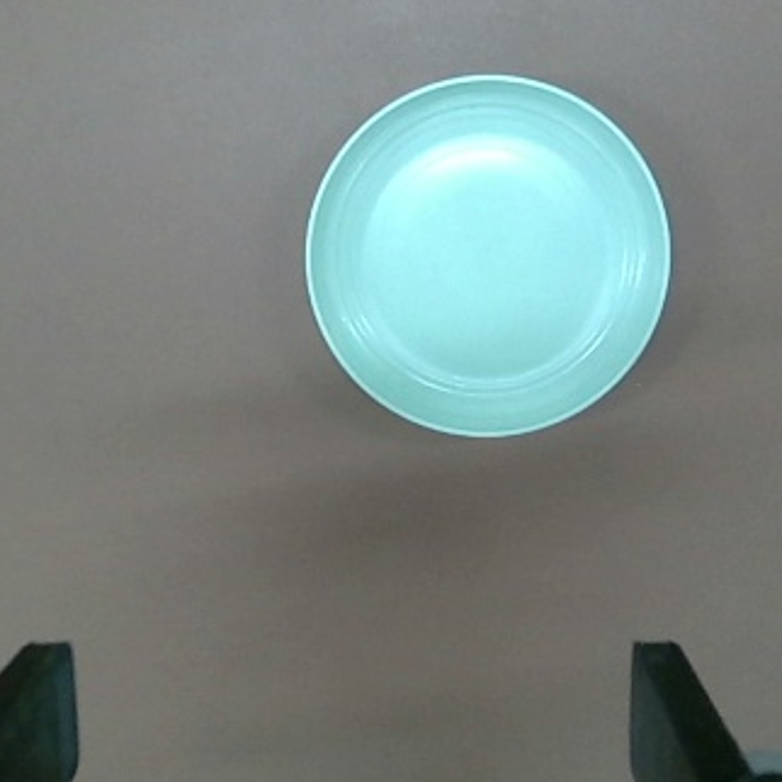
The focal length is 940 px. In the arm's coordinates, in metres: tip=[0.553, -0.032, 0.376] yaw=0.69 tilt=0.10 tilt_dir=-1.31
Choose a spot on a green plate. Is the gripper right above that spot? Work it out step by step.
Green plate: pixel (491, 241)
Where the gripper would land: (425, 298)
Offset right in the picture ≈ 0.038 m
Offset up in the picture ≈ 0.032 m
Picture right, in the arm's axes = (cos(yaw), sin(yaw)) = (cos(0.69), sin(0.69)) = (0.771, 0.637)
Picture up, in the arm's axes = (-sin(yaw), cos(yaw)) = (-0.637, 0.771)
Move = offset right × picture right + offset up × picture up = 0.038 × (0.771, 0.637) + 0.032 × (-0.637, 0.771) = (0.009, 0.049) m
Target = tip + move = (0.553, -0.032) + (0.009, 0.049) = (0.562, 0.017) m
Distance to move = √(0.009² + 0.049²) = 0.050 m
Lined up (within 0.02 m)? 0.050 ≥ 0.02, so no
